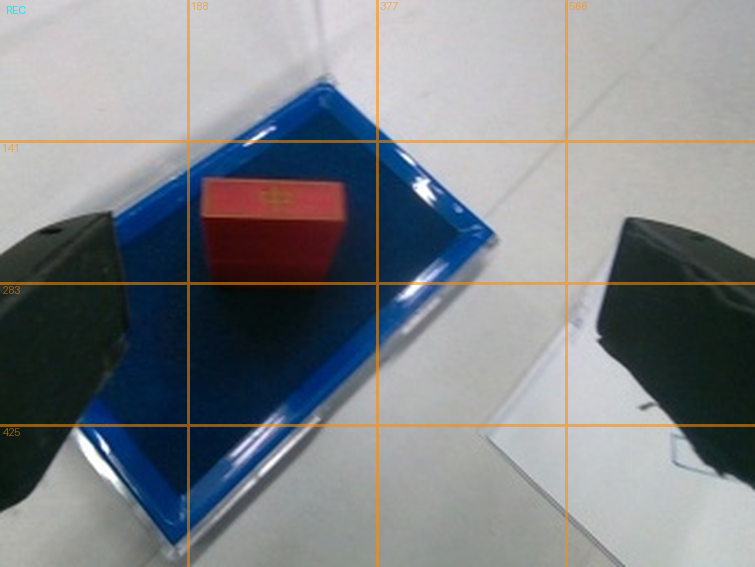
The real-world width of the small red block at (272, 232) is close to 34 millimetres.
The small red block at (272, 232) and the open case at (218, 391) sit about 48 millimetres from each other.
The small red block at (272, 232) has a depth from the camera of 124 millimetres.
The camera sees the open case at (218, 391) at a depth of 141 millimetres.
